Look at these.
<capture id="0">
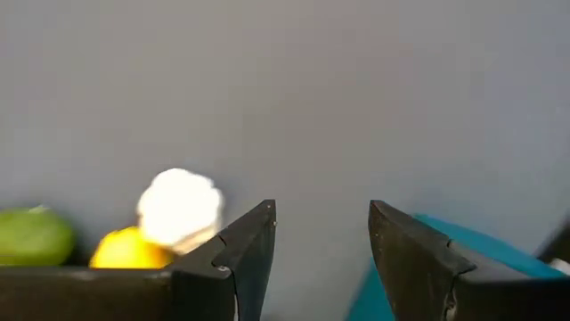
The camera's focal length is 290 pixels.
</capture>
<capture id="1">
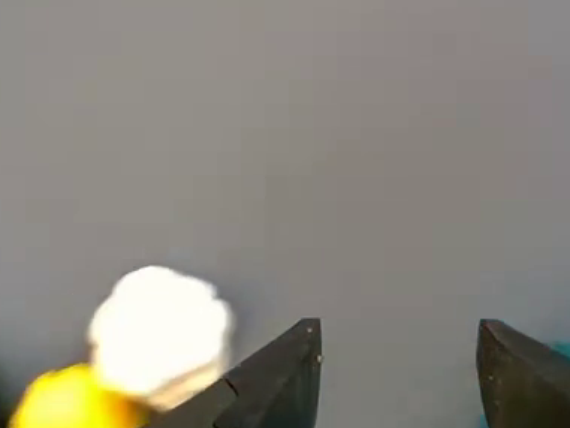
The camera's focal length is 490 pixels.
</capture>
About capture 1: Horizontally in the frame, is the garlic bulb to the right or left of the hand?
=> left
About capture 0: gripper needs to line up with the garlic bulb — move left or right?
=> left
